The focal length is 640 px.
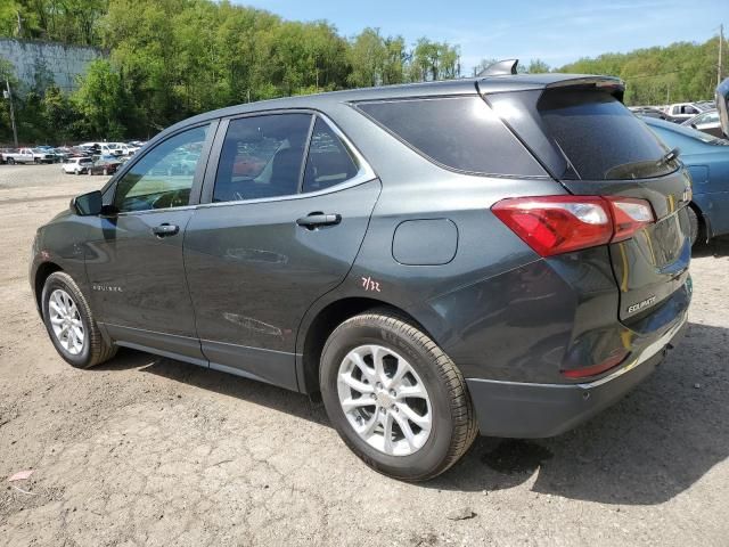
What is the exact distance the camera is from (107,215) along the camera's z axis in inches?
165

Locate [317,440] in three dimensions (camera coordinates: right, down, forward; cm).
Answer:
(-25, 89, 342)

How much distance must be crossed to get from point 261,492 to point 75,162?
42364 millimetres

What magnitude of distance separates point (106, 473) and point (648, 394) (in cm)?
297

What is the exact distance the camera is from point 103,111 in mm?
79438

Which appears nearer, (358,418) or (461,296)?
(461,296)

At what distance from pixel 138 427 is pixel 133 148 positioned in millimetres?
63270

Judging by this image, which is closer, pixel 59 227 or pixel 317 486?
pixel 317 486

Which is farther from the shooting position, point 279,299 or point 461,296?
point 279,299

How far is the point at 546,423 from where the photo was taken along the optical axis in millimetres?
2535

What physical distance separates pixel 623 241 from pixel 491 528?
1.27 meters

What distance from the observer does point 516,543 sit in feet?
8.21

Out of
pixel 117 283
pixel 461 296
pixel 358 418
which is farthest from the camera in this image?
pixel 117 283

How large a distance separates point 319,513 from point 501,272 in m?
1.31

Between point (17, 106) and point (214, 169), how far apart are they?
85.1 meters

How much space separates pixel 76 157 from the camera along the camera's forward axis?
4150cm

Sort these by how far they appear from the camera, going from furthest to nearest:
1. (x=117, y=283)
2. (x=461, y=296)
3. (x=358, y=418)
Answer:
(x=117, y=283)
(x=358, y=418)
(x=461, y=296)

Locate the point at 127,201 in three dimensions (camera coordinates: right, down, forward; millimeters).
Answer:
(-1548, -472, 4180)

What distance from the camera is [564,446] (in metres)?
3.19

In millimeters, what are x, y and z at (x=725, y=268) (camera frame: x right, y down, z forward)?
(3607, -51, 6414)

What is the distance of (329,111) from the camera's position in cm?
319

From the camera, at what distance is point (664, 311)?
9.37 ft

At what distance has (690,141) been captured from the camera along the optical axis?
22.3ft
